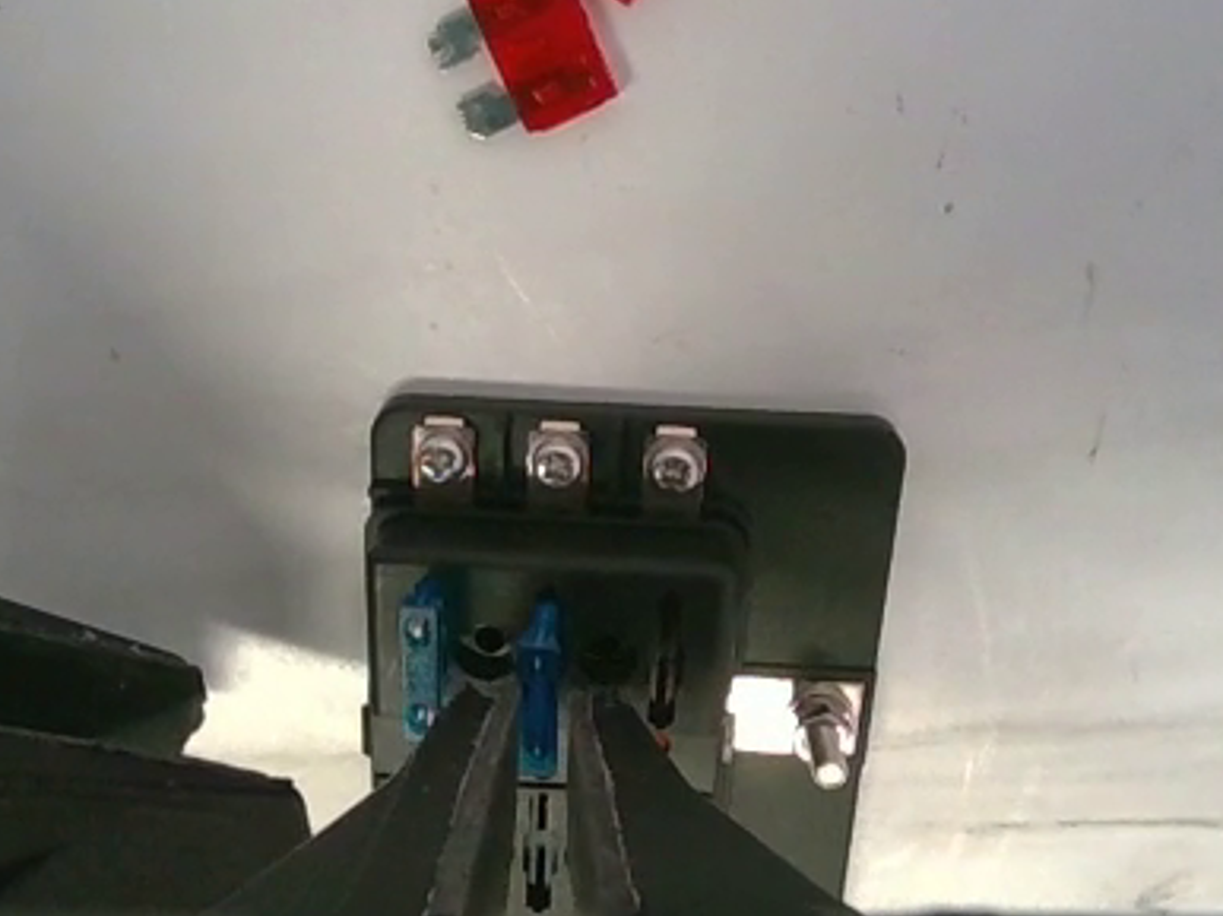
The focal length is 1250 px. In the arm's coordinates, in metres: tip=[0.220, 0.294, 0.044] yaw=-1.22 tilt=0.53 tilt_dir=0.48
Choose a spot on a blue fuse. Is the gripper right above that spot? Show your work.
Blue fuse: pixel (537, 648)
Going straight down, the gripper lands at: (522, 687)
Offset right in the image ≈ 0.002 m
Offset up in the image ≈ 0.006 m
Image right, in the arm's axes = (cos(yaw), sin(yaw)) = (cos(-1.22), sin(-1.22)) = (0.344, -0.939)
Image up, in the arm's axes = (-sin(yaw), cos(yaw)) = (0.939, 0.344)
Move = offset right × image right + offset up × image up = 0.002 × (0.344, -0.939) + 0.006 × (0.939, 0.344) = (0.006, 0.000) m
Goal = tip + move = (0.220, 0.294) + (0.006, 0.000) = (0.226, 0.294) m
Length of the move = √(0.006² + 0.000²) = 0.006 m
Lined up (within 0.02 m)? 0.006 < 0.02, so yes
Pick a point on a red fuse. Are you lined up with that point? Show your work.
Red fuse: pixel (530, 17)
Going straight down, the gripper lands at: (522, 687)
Offset right in the image ≈ 0.000 m
Offset up in the image ≈ 0.078 m
Image right, in the arm's axes = (cos(yaw), sin(yaw)) = (cos(-1.22), sin(-1.22)) = (0.344, -0.939)
Image up, in the arm's axes = (-sin(yaw), cos(yaw)) = (0.939, 0.344)
Move = offset right × image right + offset up × image up = 0.000 × (0.344, -0.939) + 0.078 × (0.939, 0.344) = (0.073, 0.027) m
Goal = tip + move = (0.220, 0.294) + (0.073, 0.027) = (0.293, 0.321) m
Length of the move = √(0.073² + 0.027²) = 0.078 m
Lined up (within 0.02 m)? 0.078 ≥ 0.02, so no
